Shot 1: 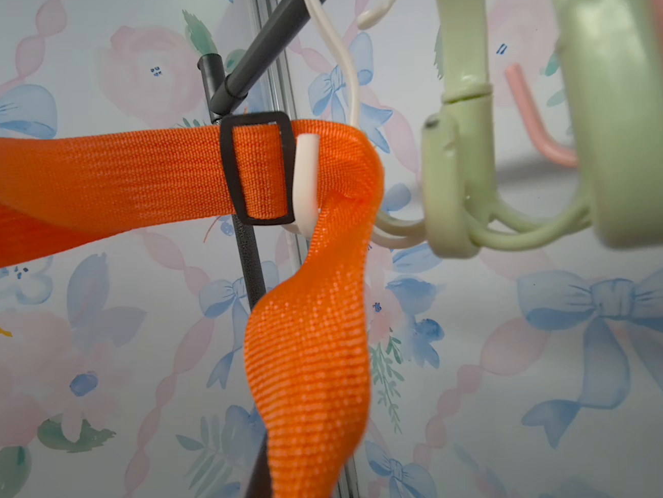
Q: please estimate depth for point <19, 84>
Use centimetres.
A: Roughly 37.2 centimeters
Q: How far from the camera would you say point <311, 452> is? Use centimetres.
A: Roughly 6.5 centimeters
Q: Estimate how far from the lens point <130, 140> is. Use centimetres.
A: Roughly 13.3 centimeters
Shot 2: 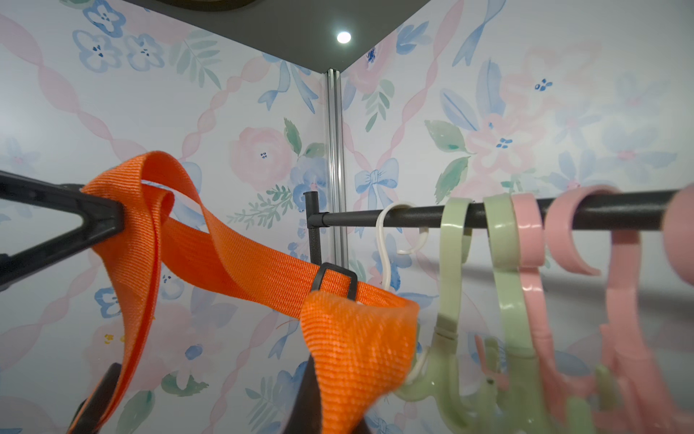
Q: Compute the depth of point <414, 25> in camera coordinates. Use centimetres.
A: Roughly 47.1 centimeters
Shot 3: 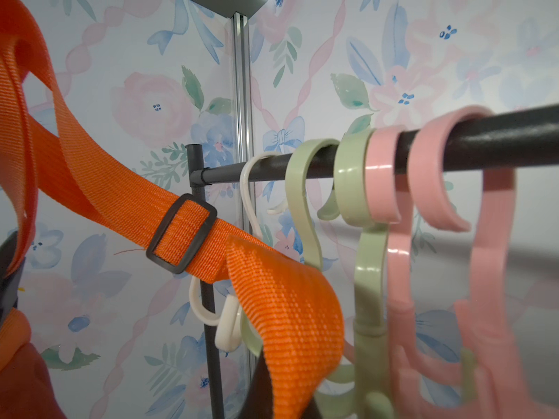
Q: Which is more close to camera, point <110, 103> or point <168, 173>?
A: Point <110, 103>
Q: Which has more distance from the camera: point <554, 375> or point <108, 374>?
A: Point <108, 374>
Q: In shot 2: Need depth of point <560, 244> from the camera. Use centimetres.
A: Roughly 11.5 centimeters
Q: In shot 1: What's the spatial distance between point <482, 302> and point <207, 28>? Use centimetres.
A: Roughly 54.1 centimeters
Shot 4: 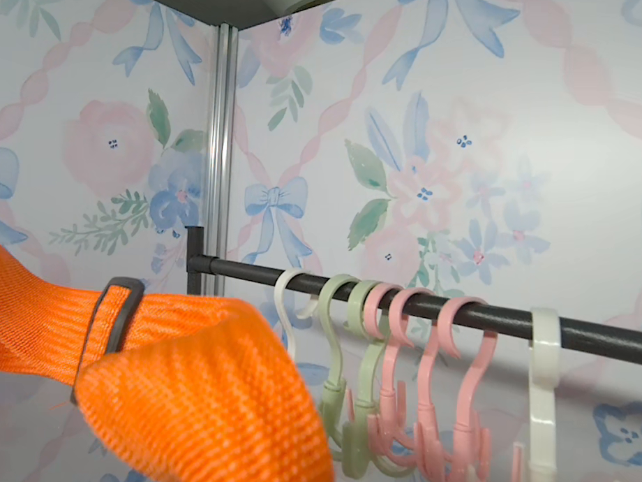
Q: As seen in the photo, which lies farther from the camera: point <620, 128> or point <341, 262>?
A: Point <341, 262>
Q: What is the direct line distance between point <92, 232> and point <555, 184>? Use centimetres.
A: Roughly 60.9 centimeters
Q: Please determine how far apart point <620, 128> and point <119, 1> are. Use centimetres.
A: Roughly 66.3 centimeters
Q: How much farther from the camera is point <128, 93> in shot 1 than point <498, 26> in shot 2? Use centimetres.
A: 9.3 centimeters
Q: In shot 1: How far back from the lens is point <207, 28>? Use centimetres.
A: Roughly 52.3 centimeters
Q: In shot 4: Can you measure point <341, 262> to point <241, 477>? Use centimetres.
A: Roughly 60.9 centimeters
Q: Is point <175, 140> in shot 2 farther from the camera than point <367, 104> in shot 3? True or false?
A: True
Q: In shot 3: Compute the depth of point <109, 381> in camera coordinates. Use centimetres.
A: Roughly 47.8 centimeters
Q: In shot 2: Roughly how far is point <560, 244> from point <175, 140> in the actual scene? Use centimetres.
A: Roughly 55.8 centimeters
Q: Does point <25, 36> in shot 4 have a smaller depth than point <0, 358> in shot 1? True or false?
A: False
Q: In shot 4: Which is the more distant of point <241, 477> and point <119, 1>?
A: Point <119, 1>
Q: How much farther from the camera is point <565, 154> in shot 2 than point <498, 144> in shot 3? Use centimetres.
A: 23.0 centimeters
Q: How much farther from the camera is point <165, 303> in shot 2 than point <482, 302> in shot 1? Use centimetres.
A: 7.9 centimeters
